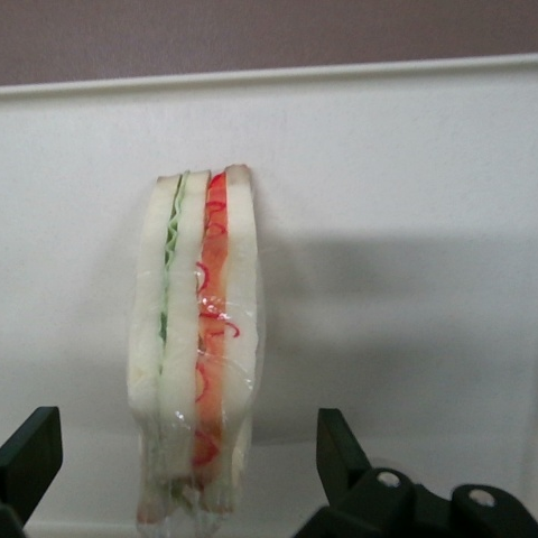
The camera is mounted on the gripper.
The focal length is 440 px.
How far should the hand move laterally to line up with the tray @ (424,224)? I need it in centimetres. A rough figure will do.
Answer:
Maybe 11 cm right.
In the hand cam, gripper up or down to aim squarely at the sandwich @ (200,335)?
Answer:
Move the hand up.
From the wrist camera's point of view, how high or low is the tray @ (424,224) relative to the gripper's aim? I need it in centimetres. A rough figure will do.
Answer:
Approximately 7 cm up.
If the hand keeps moving straight where it points, how far until the fingertips are level with the tray @ (424,224)? I need it in centimetres. A rough figure will do.
Answer:
6 cm from the fingertips.
